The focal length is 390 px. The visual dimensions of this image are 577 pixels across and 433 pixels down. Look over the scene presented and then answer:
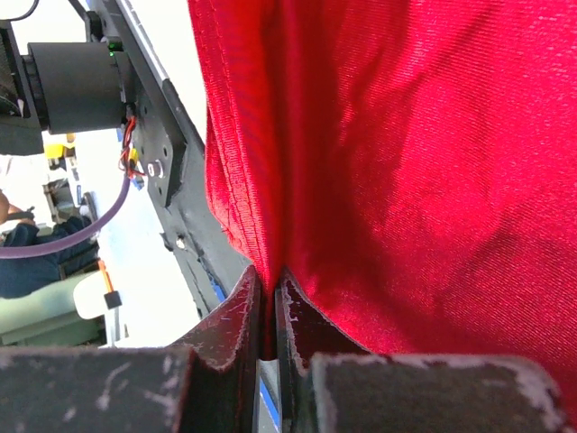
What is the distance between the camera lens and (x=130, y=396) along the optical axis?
0.100ft

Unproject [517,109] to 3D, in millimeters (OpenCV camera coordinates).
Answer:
(49, -23, 84)

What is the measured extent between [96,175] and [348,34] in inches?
22.23

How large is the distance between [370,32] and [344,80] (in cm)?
1.6

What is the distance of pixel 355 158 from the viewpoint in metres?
0.13

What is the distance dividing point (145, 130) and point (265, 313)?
0.22m

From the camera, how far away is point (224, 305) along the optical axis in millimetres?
101

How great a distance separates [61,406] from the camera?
3.0cm

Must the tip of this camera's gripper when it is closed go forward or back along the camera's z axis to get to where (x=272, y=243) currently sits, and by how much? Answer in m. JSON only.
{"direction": "back", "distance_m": 0.022}

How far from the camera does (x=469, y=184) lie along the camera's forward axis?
0.10 metres

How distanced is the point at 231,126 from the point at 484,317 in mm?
90

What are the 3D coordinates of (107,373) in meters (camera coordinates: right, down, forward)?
(-0.015, 0.013, 0.032)

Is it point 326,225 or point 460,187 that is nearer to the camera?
point 460,187

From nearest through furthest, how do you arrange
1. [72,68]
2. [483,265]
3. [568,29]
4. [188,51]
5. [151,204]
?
[568,29], [483,265], [188,51], [72,68], [151,204]

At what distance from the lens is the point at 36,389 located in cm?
3.1

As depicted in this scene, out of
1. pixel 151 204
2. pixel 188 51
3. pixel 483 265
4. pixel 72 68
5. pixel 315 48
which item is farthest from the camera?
pixel 151 204

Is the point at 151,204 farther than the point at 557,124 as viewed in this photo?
Yes

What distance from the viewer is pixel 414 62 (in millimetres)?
101

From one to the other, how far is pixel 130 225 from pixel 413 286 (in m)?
0.40

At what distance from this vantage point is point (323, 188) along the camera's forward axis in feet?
0.45

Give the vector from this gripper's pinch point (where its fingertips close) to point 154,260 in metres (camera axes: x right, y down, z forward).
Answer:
(-0.127, 0.022, 0.238)

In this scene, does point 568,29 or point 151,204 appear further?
point 151,204

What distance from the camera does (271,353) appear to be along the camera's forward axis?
0.387 ft

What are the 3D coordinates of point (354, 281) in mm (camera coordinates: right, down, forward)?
(23, 23, 137)

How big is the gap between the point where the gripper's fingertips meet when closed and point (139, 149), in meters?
0.20

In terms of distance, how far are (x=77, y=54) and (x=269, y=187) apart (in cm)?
22.1

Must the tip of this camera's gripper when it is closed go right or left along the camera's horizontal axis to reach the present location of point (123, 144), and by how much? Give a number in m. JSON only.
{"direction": "left", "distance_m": 0.118}
